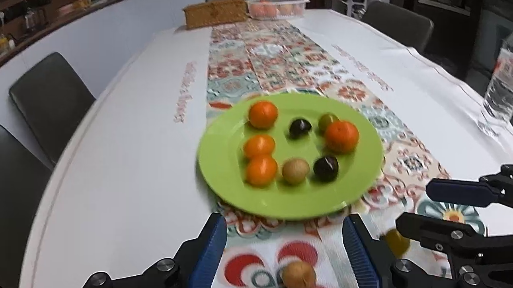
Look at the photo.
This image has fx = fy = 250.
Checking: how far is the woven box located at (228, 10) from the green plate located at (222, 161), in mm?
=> roughly 835 mm
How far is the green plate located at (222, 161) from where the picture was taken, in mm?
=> roughly 272 mm
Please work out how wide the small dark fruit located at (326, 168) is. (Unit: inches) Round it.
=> roughly 1 in
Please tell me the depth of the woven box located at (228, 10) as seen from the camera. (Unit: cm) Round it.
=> roughly 84 cm
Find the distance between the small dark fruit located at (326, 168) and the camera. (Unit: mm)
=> roughly 248 mm
